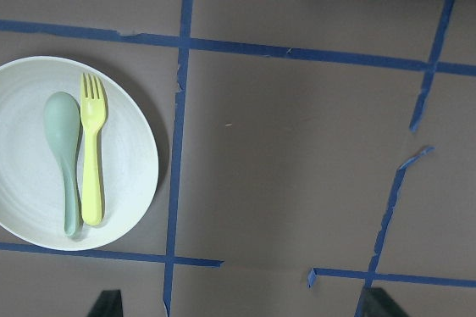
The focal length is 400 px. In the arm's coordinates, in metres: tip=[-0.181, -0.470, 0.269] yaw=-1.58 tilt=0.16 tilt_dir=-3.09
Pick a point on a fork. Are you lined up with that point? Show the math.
Fork: at (92, 97)
Spot straight below the gripper: (225, 146)
Offset right in the picture ≈ -0.128 m
Offset up in the picture ≈ 0.054 m
Picture right, in the arm's axes = (cos(yaw), sin(yaw)) = (cos(-1.58), sin(-1.58)) = (-0.009, -1.000)
Picture up, in the arm's axes = (-sin(yaw), cos(yaw)) = (1.000, -0.009)
Move = offset right * picture right + offset up * picture up = -0.128 * (-0.009, -1.000) + 0.054 * (1.000, -0.009) = (0.055, 0.128) m
Goal = tip + move = (-0.181, -0.470) + (0.055, 0.128) = (-0.126, -0.342) m
Distance to move = sqrt(0.055^2 + 0.128^2) = 0.139 m
Lined up (within 0.02 m)? 0.139 >= 0.02, so no
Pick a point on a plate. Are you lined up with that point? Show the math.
Plate: at (8, 164)
Spot straight below the gripper: (225, 146)
Offset right in the picture ≈ -0.229 m
Offset up in the picture ≈ -0.013 m
Picture right, in the arm's axes = (cos(yaw), sin(yaw)) = (cos(-1.58), sin(-1.58)) = (-0.009, -1.000)
Picture up, in the arm's axes = (-sin(yaw), cos(yaw)) = (1.000, -0.009)
Move = offset right * picture right + offset up * picture up = -0.229 * (-0.009, -1.000) + (-0.013) * (1.000, -0.009) = (-0.011, 0.229) m
Goal = tip + move = (-0.181, -0.470) + (-0.011, 0.229) = (-0.192, -0.241) m
Distance to move = sqrt((-0.011)^2 + 0.229^2) = 0.229 m
Lined up (within 0.02 m)? 0.229 >= 0.02, so no
